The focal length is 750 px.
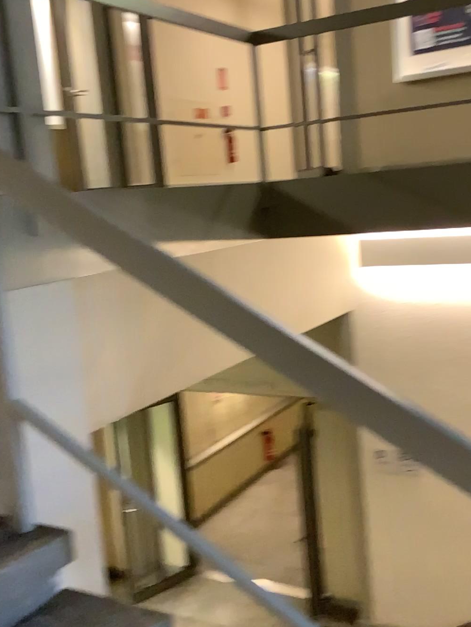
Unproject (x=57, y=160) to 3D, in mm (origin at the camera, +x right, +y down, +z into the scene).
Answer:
(-735, -636, 3139)

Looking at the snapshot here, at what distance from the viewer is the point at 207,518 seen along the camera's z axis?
165cm

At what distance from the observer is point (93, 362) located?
3.91 meters

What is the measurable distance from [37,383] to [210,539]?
5.88 ft

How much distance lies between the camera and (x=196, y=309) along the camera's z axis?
140cm

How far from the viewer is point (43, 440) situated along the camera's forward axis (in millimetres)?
1829

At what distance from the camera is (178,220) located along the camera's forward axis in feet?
12.1

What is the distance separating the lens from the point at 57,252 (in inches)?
121

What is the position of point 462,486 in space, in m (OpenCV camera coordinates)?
(0.39, 0.30, 1.29)

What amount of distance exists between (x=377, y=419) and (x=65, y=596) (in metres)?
0.99

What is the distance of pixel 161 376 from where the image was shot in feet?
14.0

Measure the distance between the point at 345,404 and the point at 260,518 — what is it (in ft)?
1.34

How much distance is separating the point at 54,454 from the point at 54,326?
1431mm

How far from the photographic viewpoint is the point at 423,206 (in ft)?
13.6

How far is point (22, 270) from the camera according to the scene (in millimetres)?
2967

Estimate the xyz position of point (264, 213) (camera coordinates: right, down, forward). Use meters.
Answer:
(0.16, -0.57, 4.31)

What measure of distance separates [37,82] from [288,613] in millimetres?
2360
